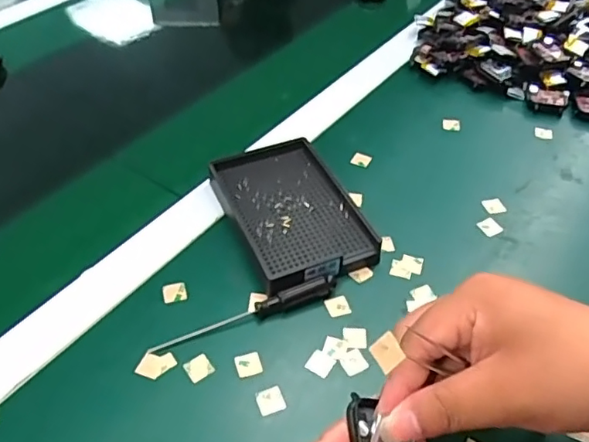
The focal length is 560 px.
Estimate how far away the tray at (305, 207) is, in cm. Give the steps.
Edge pixels: (265, 147), (336, 276)
True span ~ 11.6 cm
Span in the image = sqrt((336 - 265)**2 + (276 - 147)**2) = 147 px
Distance = focal length * true span / span in the image = 560 * 11.6 / 147 = 44.2 cm
